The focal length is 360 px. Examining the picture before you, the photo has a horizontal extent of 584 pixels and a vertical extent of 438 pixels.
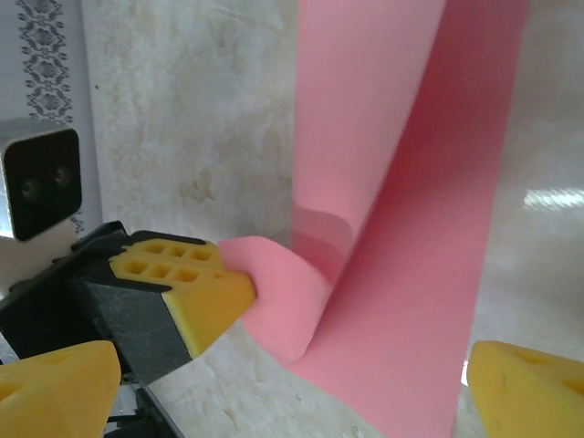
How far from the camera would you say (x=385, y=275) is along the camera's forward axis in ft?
0.504

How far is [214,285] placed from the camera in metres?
0.150

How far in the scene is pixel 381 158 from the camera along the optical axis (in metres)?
0.150

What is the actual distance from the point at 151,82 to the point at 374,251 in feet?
1.085

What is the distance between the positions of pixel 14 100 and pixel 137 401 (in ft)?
1.796

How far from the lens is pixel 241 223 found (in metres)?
0.250

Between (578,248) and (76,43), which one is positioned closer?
(578,248)

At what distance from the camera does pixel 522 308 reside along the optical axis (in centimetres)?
11.2

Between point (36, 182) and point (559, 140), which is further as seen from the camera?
point (36, 182)

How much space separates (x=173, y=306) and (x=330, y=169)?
0.094 metres

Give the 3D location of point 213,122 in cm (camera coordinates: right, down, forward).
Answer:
(-5.9, -7.5, 26.9)

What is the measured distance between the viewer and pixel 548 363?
7.5cm

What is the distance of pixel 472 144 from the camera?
0.120 metres

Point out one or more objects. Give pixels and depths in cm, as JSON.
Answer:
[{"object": "paper", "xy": [411, 182], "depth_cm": 14.0}]

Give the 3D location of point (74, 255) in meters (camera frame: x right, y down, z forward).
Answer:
(-0.101, 0.015, 0.165)

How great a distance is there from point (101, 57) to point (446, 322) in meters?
0.612

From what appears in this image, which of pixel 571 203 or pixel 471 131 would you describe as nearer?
pixel 571 203

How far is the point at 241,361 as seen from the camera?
0.268m
